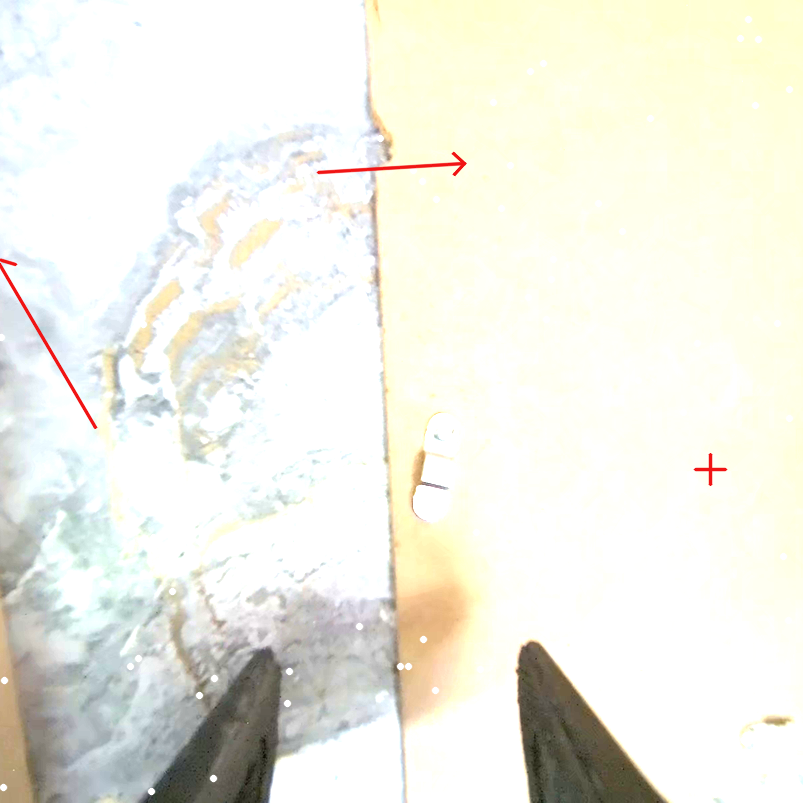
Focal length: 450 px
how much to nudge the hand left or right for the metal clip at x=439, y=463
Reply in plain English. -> The arm's lateral step to align the jaws with the metal clip at x=439, y=463 is 1.1 centimeters to the right.
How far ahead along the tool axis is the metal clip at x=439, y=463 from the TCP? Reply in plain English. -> Along the gripper's pointing direction, the metal clip at x=439, y=463 lies ahead of the fingertips by 3.0 centimeters.
